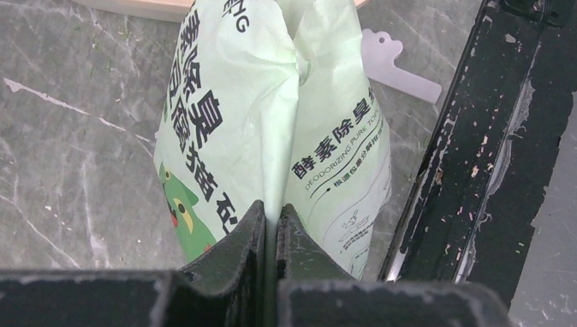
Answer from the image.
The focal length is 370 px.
Q: Is the camera more than 60 mm away from the point at column 254, row 241?
A: Yes.
Q: Find the distance between the point at column 74, row 62 and the camera. Roughly is fine.
A: 389 mm.
Q: At what distance from the camera does the point at column 532, row 220 appear? Roughly is fine.
A: 352 mm.
Q: Estimate the distance that separates the point at column 212, row 225 and the point at column 78, row 250. Roughly is fine.
A: 238 mm.
Q: Work out how far the point at column 78, row 250 is from the camera's viewpoint. Roughly is fine.
A: 359 mm.
